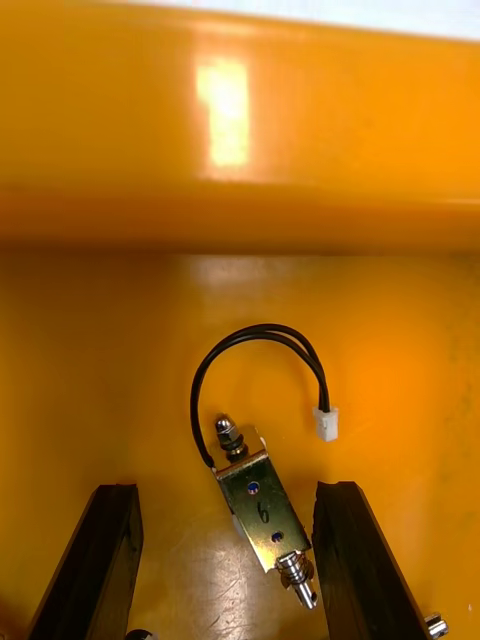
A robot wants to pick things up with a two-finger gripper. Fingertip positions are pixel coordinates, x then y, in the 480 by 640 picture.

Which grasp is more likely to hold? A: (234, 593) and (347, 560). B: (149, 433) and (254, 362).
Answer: A

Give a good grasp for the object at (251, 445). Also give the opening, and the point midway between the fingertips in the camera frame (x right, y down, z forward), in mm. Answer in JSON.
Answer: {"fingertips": [[191, 519], [314, 444]], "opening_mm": 39, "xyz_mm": [6, 47, 106]}

